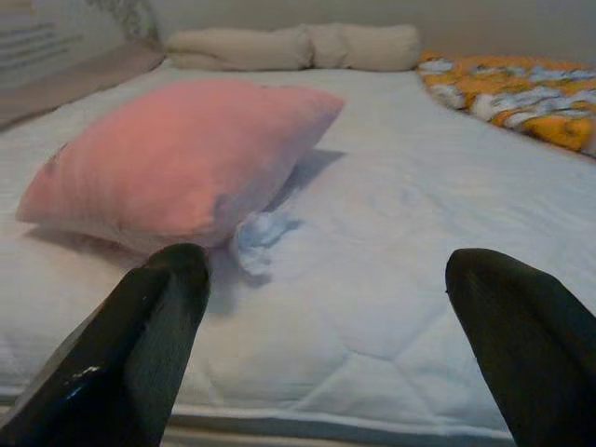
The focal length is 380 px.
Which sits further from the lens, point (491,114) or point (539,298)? point (491,114)
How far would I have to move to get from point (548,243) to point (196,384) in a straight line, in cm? 41
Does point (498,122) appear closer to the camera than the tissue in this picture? No.
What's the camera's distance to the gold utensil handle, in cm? Not in the image.
